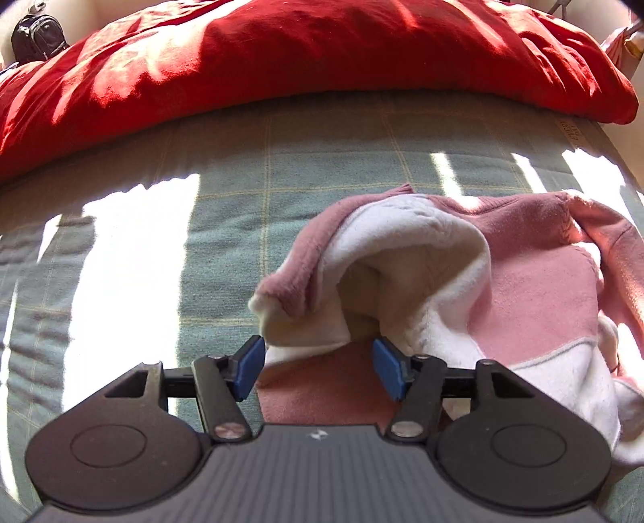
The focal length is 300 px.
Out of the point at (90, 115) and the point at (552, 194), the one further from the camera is the point at (90, 115).
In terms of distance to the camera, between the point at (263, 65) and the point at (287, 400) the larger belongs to the point at (263, 65).
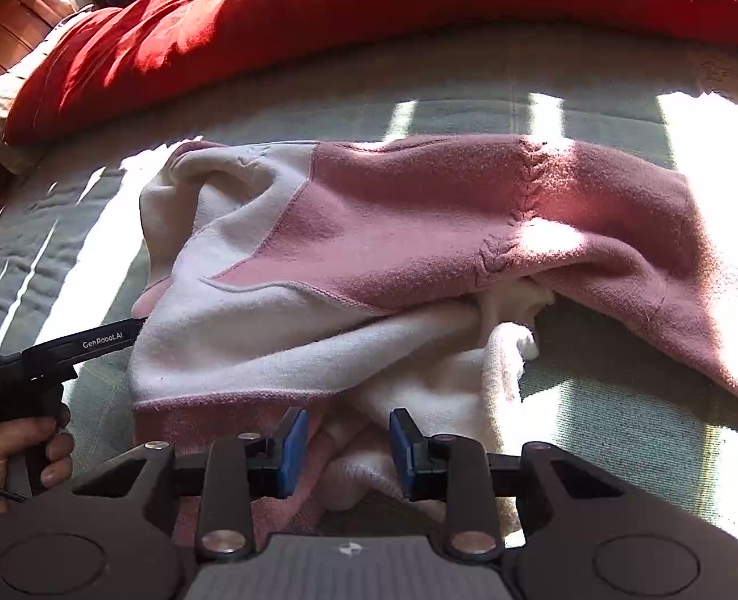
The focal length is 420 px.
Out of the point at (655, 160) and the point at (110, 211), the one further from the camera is the point at (110, 211).
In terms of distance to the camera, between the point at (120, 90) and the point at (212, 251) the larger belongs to the point at (120, 90).
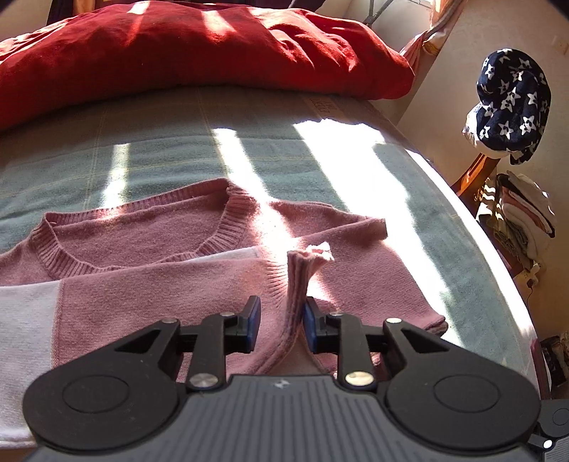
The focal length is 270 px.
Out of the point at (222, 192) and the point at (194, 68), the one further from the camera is the point at (194, 68).
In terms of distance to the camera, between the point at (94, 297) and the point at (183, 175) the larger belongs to the point at (183, 175).
